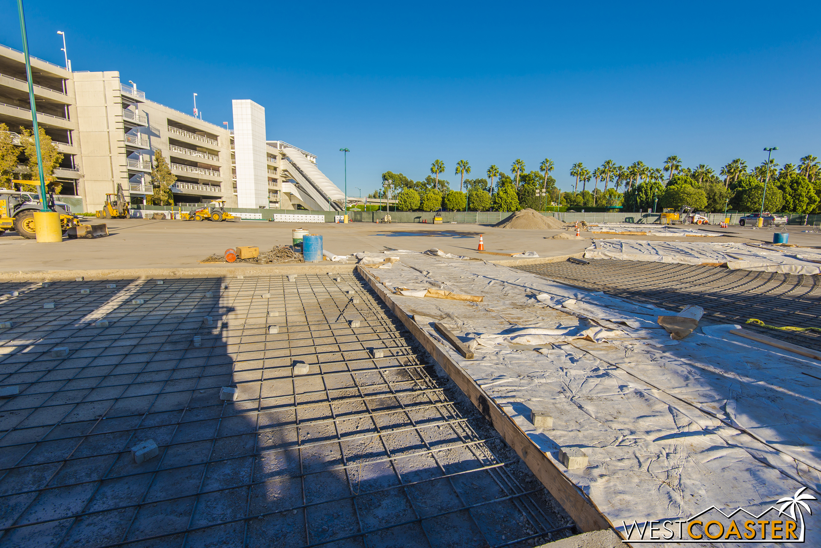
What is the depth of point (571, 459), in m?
2.176
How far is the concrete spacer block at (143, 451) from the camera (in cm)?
250.8
